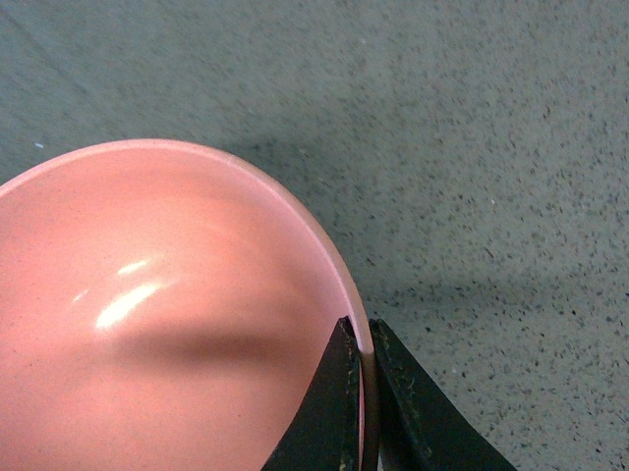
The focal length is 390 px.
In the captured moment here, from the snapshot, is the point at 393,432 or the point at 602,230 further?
the point at 602,230

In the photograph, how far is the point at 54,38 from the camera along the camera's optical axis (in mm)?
318

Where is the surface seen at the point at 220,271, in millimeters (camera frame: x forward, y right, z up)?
(139, -33, -11)

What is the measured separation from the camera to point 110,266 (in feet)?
0.46

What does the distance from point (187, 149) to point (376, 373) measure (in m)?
0.07

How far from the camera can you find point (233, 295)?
13.8 cm

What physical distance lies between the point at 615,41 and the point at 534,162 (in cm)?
9.1

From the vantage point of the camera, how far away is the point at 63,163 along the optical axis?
0.358 feet

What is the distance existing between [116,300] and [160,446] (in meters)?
0.05

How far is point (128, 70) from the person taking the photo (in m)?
0.29

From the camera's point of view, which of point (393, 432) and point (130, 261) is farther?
point (130, 261)

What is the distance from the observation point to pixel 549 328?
0.600 feet

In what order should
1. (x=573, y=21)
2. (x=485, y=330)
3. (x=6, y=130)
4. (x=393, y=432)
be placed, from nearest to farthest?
(x=393, y=432) < (x=485, y=330) < (x=573, y=21) < (x=6, y=130)

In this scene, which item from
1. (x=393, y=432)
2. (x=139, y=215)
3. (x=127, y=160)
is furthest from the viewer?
(x=139, y=215)

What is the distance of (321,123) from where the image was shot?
24.2 centimetres

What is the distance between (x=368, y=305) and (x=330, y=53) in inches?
6.61

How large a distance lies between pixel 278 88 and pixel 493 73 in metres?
0.13

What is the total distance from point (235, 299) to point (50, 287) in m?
0.07

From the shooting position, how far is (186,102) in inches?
10.59

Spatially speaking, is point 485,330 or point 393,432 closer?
point 393,432

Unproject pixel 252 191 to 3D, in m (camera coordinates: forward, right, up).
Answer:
(0.103, -0.017, 0.013)

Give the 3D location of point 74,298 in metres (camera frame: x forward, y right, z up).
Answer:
(0.140, -0.087, -0.021)

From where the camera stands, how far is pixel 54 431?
0.433ft
